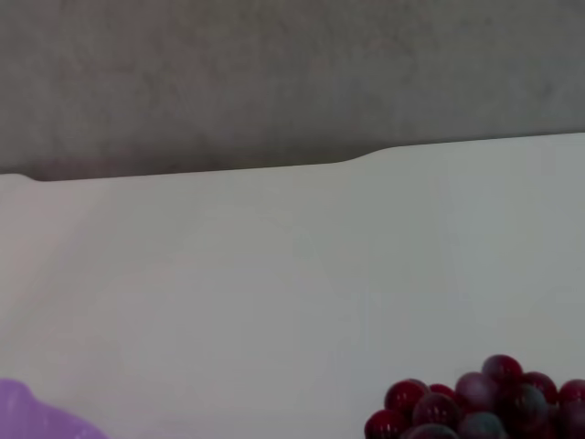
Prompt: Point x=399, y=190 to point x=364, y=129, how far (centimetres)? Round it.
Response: 9 cm

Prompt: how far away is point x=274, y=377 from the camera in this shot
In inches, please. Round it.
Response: 13 in

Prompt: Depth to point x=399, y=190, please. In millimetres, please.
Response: 481 mm

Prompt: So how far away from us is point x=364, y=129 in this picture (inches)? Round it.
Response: 21 in

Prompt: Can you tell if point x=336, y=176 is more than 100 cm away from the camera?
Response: Nope

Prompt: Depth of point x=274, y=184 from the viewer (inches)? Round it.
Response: 21 in

